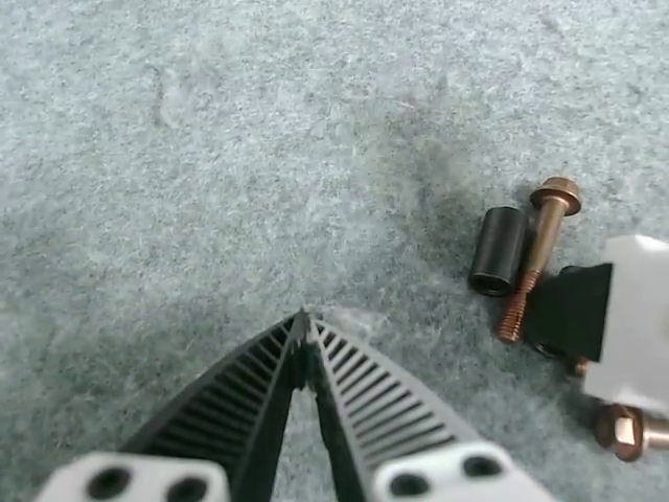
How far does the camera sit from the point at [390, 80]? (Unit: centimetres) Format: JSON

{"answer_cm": 24.5}

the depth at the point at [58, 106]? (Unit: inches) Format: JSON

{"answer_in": 9.6}

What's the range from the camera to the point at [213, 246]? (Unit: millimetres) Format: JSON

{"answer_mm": 202}

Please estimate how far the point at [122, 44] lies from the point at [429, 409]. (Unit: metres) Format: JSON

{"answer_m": 0.264}

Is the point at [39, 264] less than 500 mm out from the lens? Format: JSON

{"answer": true}

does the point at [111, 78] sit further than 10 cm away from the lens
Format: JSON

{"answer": true}

